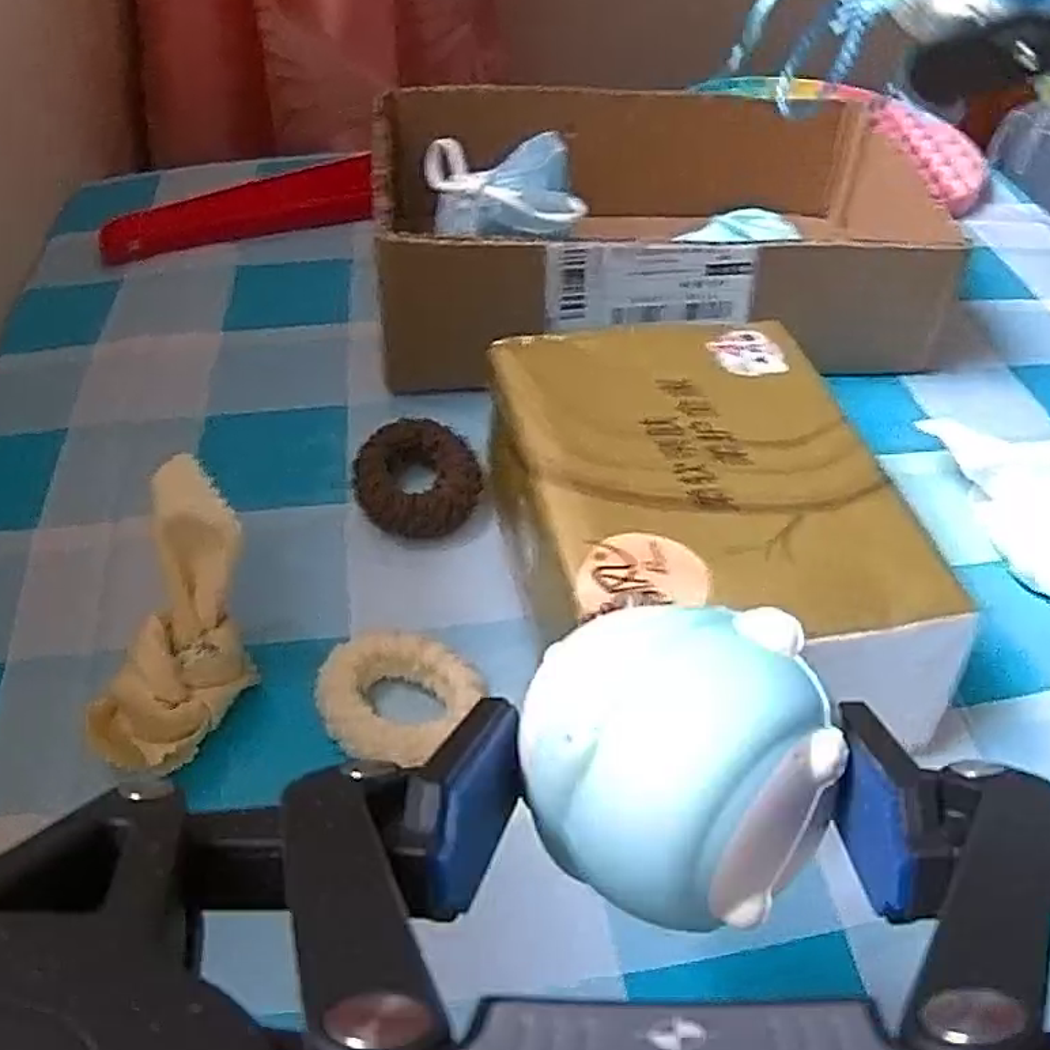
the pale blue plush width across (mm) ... 43
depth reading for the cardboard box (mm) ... 355
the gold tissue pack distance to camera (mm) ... 250
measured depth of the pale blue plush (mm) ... 123
